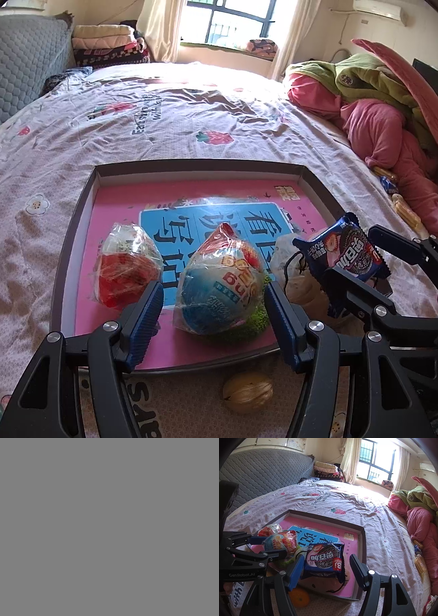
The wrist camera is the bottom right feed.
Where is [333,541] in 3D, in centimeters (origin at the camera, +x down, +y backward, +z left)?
(2.1, -24.0, -1.5)

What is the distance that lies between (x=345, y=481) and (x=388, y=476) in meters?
2.02

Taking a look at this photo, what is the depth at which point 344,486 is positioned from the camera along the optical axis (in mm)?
913

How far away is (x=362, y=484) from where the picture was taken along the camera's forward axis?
7.072ft

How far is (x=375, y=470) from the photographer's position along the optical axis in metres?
2.17

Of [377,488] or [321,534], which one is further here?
[377,488]

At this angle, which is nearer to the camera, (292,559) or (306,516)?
(292,559)

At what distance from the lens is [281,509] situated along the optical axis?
34.3cm

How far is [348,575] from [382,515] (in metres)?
0.47

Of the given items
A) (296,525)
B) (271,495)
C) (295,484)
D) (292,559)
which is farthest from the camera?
(295,484)

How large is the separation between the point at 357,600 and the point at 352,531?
0.720ft

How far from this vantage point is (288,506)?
1.222 ft

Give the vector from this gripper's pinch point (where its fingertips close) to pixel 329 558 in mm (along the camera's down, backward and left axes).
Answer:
(-3, 18, -2)

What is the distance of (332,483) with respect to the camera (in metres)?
1.05

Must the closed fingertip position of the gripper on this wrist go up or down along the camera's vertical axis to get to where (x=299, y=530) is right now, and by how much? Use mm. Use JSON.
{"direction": "up", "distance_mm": 46}

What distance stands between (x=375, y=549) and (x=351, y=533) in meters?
0.10

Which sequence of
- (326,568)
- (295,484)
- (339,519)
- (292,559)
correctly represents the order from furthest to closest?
(295,484), (339,519), (292,559), (326,568)

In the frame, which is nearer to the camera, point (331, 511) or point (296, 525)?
point (296, 525)

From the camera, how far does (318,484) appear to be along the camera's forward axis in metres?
0.80

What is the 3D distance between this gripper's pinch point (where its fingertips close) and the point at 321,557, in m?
0.02

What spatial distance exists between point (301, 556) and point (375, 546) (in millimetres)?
233

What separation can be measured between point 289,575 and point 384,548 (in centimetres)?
27.6

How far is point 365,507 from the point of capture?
48.3cm

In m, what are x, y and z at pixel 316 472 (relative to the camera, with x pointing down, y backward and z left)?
(-1.336, -1.472, 0.238)

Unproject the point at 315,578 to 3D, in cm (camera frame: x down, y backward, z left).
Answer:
(6.9, -11.6, 1.9)

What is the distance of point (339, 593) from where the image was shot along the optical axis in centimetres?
12.6

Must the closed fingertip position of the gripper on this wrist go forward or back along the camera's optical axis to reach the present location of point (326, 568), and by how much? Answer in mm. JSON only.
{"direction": "back", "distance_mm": 28}
